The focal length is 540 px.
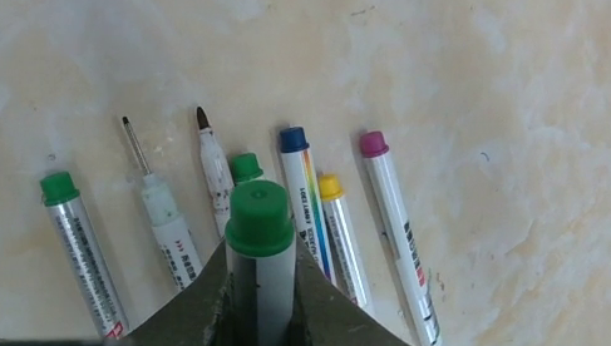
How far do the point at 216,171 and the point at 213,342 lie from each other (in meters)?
0.101

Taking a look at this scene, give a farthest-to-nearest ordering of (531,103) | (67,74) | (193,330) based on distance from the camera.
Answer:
(531,103)
(67,74)
(193,330)

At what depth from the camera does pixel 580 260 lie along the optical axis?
0.312 metres

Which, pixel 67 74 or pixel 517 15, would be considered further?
pixel 517 15

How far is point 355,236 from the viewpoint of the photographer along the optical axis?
0.222m

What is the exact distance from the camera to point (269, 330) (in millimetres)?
84

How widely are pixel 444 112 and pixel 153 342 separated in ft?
0.637

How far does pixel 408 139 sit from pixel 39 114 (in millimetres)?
145

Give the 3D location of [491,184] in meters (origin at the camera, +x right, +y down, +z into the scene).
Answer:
(0.088, 0.006, 0.265)

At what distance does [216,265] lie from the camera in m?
0.115

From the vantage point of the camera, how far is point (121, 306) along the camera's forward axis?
16.7 centimetres

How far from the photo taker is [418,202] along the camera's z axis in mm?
240

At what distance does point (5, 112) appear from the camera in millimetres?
148

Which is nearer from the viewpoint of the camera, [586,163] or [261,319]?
[261,319]

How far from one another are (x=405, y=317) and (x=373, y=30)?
0.124m

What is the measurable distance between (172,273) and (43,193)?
0.048m

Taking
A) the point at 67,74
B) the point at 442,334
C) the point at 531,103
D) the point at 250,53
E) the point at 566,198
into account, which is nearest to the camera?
the point at 67,74

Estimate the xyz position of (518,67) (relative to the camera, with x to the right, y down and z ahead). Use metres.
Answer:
(0.102, -0.051, 0.269)

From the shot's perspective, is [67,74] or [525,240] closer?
[67,74]

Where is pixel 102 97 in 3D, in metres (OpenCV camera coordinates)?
(-0.063, -0.023, 0.163)

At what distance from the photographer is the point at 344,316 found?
0.293 ft

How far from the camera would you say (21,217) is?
6.01 inches

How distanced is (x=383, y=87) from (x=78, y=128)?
121 mm
